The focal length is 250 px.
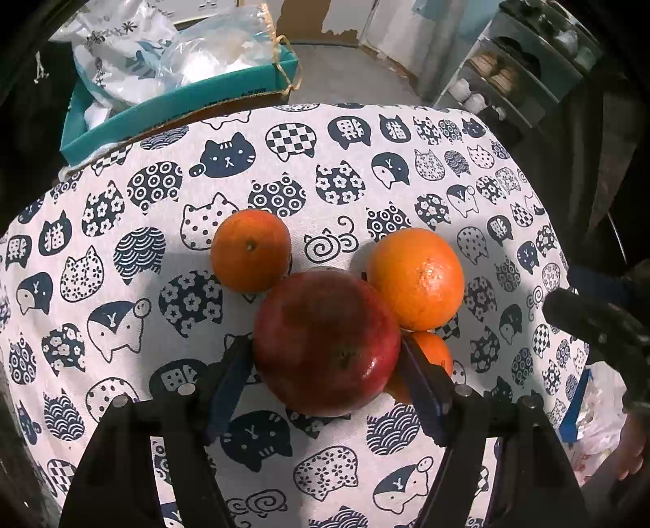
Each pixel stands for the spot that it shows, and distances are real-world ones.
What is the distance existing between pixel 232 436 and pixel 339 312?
3.91 inches

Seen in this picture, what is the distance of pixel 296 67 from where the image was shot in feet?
0.89

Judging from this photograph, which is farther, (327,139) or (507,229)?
(507,229)

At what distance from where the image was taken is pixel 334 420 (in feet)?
0.43

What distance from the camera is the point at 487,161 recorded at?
240 mm

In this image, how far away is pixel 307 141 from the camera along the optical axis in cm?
17.6

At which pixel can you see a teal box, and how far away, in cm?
[174, 107], 21.4 cm

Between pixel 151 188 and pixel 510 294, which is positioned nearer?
pixel 151 188

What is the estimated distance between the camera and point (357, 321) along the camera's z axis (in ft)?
0.30

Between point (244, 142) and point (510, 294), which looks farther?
point (510, 294)

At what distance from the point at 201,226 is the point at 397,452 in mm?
196

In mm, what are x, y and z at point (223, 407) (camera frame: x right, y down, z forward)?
(-35, 47, 74)

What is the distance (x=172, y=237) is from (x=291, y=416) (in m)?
0.13

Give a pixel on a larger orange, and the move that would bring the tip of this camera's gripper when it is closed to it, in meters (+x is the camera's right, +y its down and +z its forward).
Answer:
(417, 278), offset (0.046, -0.032, -0.014)

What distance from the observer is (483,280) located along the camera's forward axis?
0.631ft

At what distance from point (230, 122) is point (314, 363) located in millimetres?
175

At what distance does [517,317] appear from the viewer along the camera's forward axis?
0.614 ft

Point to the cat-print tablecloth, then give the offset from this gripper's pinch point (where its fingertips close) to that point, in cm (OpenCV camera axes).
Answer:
[121,284], offset (-12.6, -2.8, -1.3)

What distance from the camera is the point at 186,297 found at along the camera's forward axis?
5.19 inches

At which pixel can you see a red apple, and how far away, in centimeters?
[325, 340], 8.7 centimeters

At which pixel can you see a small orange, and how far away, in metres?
(436, 351), 0.123 metres

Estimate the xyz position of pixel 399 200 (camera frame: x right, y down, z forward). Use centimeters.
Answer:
(6.4, -6.2, 19.5)
